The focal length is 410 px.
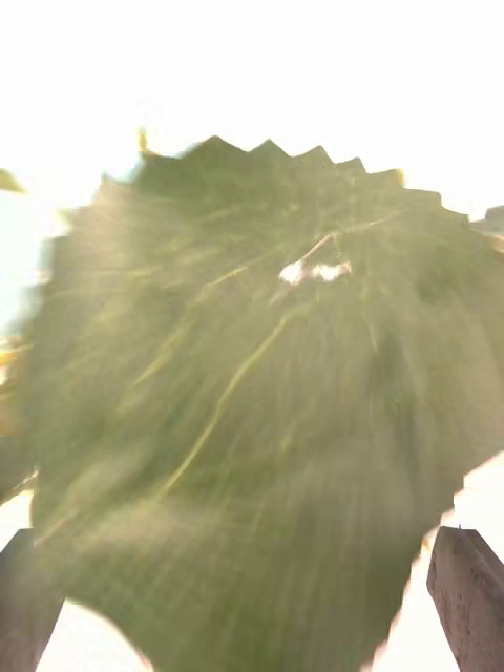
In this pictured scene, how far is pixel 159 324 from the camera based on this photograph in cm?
17.1

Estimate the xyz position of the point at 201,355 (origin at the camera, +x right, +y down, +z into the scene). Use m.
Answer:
(-0.019, 0.007, 0.161)

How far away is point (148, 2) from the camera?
0.807 ft

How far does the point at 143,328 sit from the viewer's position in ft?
0.557

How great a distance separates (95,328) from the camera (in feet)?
0.557

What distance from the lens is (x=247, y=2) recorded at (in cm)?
25.6

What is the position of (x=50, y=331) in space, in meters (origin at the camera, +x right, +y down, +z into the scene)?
(-0.083, -0.002, 0.170)

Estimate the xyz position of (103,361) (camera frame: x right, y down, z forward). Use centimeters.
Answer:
(-5.7, 1.0, 16.1)

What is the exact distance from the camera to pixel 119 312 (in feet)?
0.570

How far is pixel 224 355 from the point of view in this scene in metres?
0.161

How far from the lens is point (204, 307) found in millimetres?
176

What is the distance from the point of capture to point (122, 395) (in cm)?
15.2
